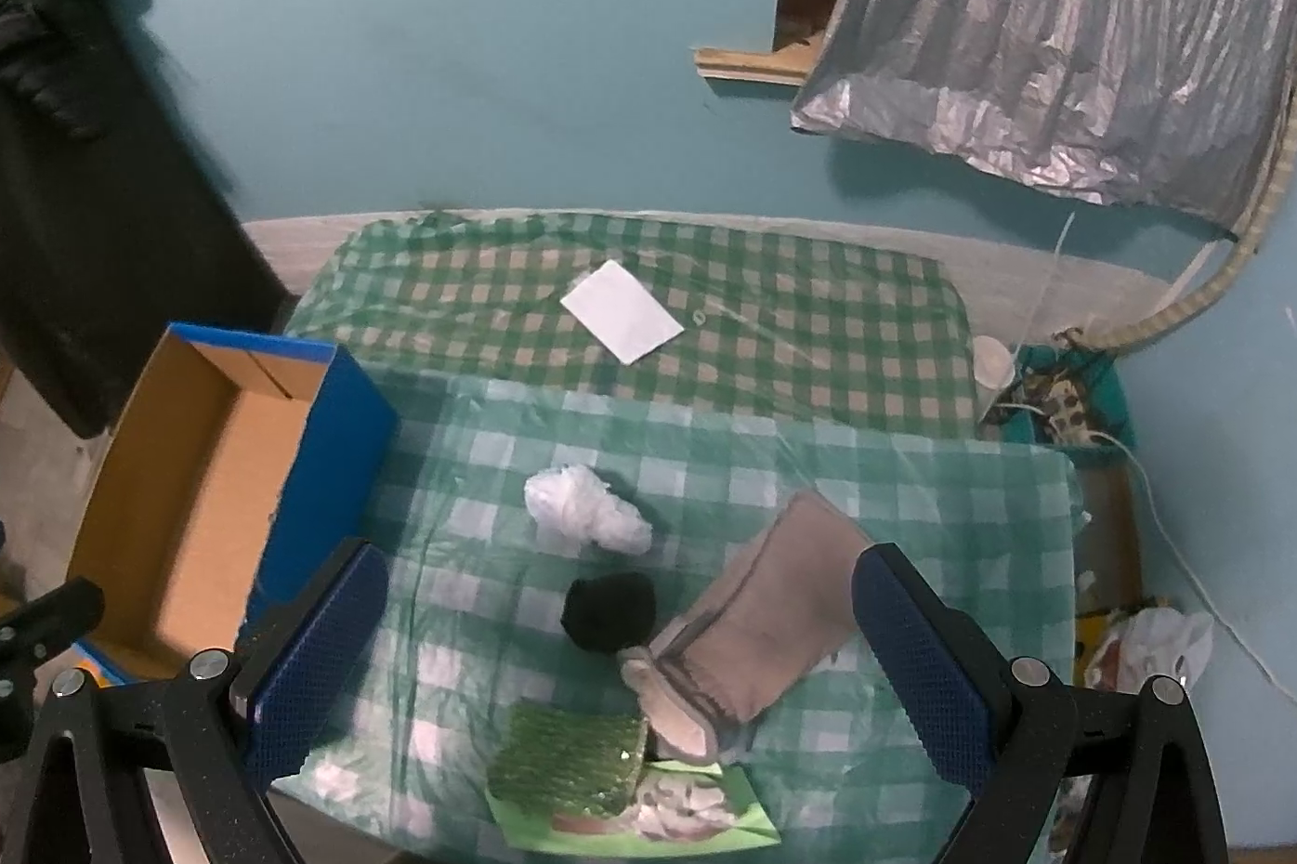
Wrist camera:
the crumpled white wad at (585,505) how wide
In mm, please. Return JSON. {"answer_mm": 46}
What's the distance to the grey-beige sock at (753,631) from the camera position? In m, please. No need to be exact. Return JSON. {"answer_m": 0.32}
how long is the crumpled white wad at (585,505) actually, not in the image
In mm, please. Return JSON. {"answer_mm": 93}
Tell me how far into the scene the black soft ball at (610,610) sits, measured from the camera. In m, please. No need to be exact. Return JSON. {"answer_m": 0.34}
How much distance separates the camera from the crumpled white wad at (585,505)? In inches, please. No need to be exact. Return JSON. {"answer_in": 15}
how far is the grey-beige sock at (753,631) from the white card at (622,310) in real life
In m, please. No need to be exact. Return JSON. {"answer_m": 0.67}
